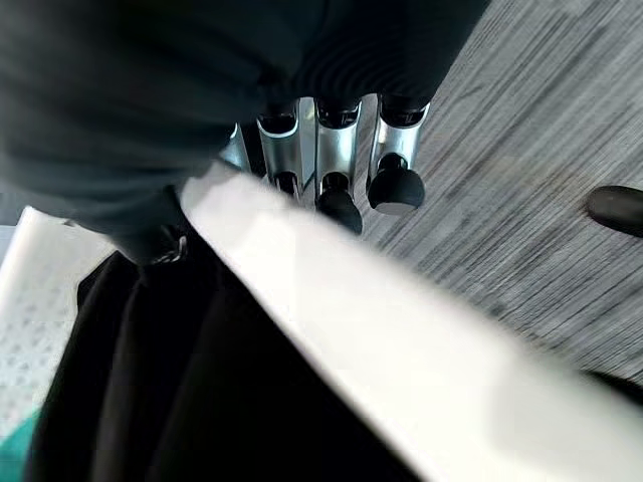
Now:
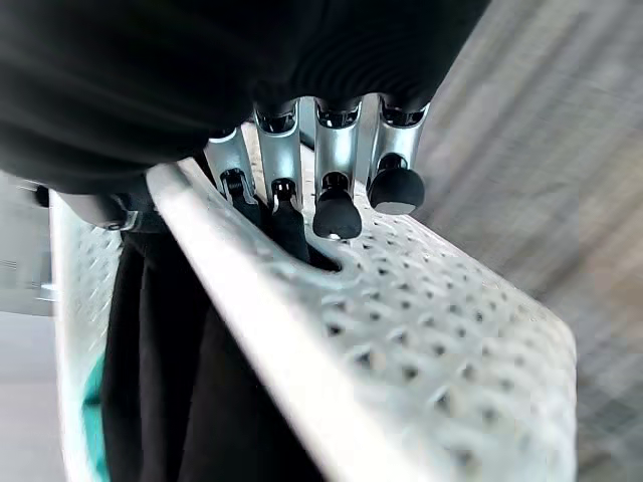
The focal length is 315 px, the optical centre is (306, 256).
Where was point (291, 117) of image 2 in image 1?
on the gripper
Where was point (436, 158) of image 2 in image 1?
hidden
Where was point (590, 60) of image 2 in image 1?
out of view
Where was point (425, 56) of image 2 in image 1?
on the gripper
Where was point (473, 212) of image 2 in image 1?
hidden
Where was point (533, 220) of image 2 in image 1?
[474, 121]
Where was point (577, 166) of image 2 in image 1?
[514, 64]
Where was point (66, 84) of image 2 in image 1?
on the gripper
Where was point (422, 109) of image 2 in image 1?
on the gripper
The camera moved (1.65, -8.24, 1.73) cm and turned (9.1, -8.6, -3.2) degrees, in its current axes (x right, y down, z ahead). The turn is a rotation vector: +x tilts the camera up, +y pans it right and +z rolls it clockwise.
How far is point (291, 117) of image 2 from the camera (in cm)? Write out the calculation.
In image 1: it moves with the camera, so can't triangulate
Depth: about 11.2 cm
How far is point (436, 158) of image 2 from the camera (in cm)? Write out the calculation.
In image 1: hidden, so can't triangulate
Depth: about 77.1 cm
